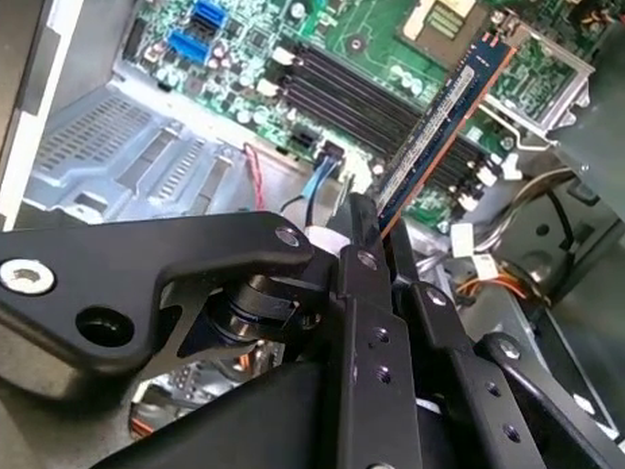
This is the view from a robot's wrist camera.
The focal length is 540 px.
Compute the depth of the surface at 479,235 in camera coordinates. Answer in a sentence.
The estimated depth of the surface at 479,235 from the camera is 37.7 centimeters.
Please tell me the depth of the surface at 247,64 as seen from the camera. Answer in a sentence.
The depth of the surface at 247,64 is 32.9 centimeters.
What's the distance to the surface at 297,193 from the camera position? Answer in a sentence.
In camera coordinates, the surface at 297,193 has a depth of 37.7 centimeters.
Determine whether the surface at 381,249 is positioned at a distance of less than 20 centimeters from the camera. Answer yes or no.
yes
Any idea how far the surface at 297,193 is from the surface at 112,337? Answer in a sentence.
The surface at 112,337 lies at a distance from the surface at 297,193 of about 30.8 centimeters.
